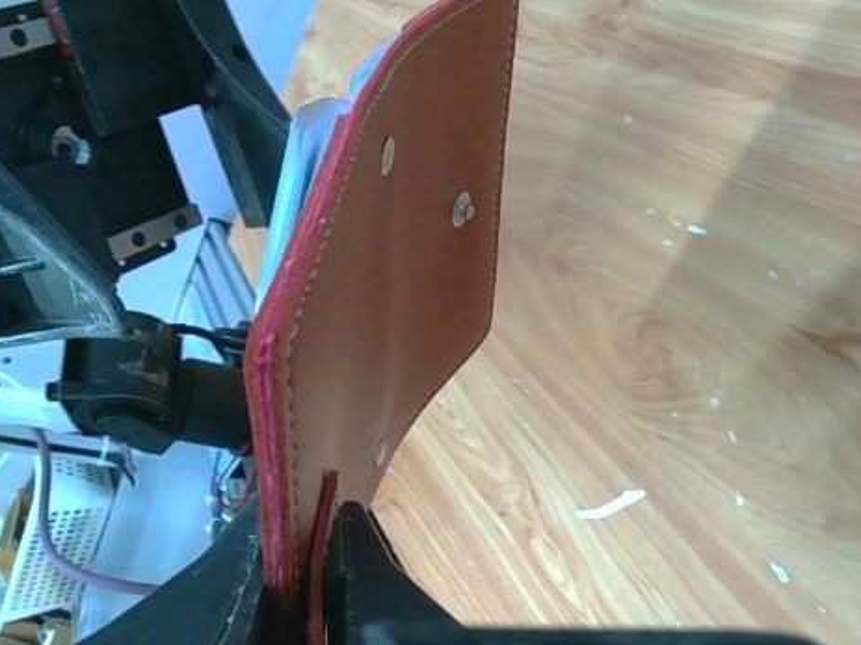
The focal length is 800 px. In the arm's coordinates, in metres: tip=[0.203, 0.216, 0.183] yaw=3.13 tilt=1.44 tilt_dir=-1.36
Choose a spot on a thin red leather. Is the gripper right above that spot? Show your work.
Thin red leather: at (374, 318)
Where the gripper would land: (824, 601)
Offset right in the picture ≈ 0.016 m, after correcting for the viewing angle (in raw pixels, the point is left of the landing spot)
Offset up in the picture ≈ 0.035 m
Picture right, in the arm's axes = (cos(yaw), sin(yaw)) = (cos(3.13), sin(3.13)) = (-1.000, 0.012)
Picture up, in the arm's axes = (-sin(yaw), cos(yaw)) = (-0.012, -1.000)
Move = offset right * picture right + offset up * picture up = 0.016 * (-1.000, 0.012) + 0.035 * (-0.012, -1.000) = (-0.016, -0.035) m
New position = tip + move = (0.203, 0.216) + (-0.016, -0.035) = (0.187, 0.181) m
Distance to move = sqrt((-0.016)^2 + (-0.035)^2) = 0.038 m
Lined up (within 0.02 m)? 0.038 >= 0.02, so no
